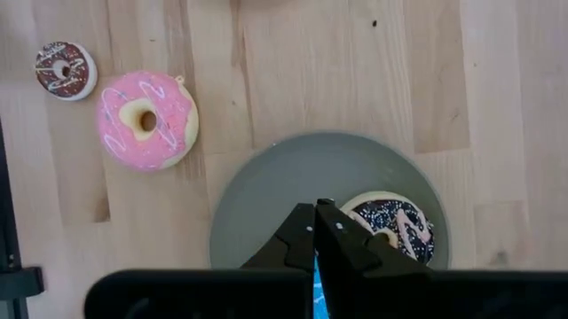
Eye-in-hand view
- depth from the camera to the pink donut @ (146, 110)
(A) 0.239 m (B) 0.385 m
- A
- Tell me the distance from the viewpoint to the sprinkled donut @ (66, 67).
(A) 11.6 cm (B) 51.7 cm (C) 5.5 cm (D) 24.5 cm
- D
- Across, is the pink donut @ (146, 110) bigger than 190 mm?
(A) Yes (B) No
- B
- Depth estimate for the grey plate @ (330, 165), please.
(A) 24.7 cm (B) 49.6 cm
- A
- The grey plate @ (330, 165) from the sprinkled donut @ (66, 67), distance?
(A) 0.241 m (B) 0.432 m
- A
